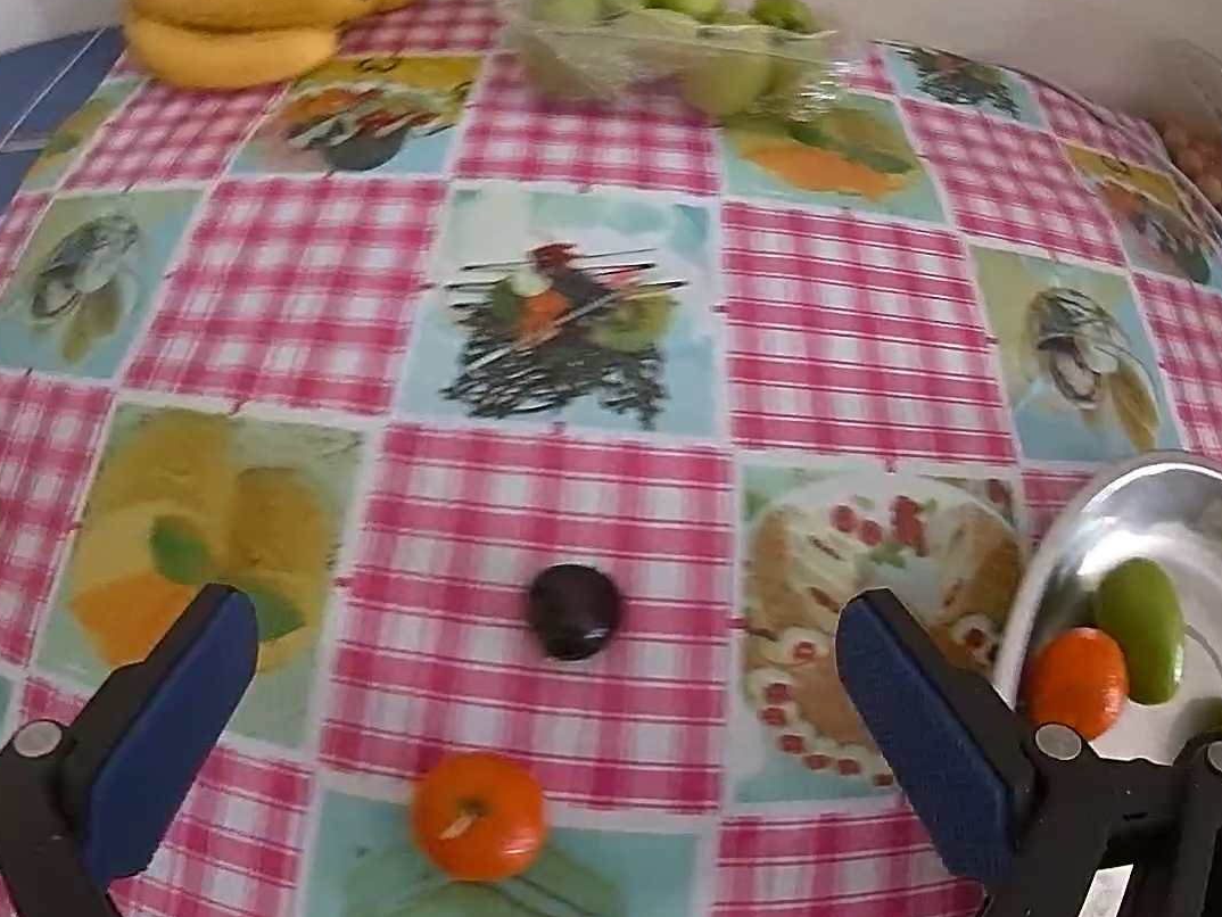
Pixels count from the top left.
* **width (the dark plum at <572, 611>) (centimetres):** 2.9
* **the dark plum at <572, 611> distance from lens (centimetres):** 19.4
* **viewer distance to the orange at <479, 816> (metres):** 0.156
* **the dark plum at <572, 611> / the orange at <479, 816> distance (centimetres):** 6.5
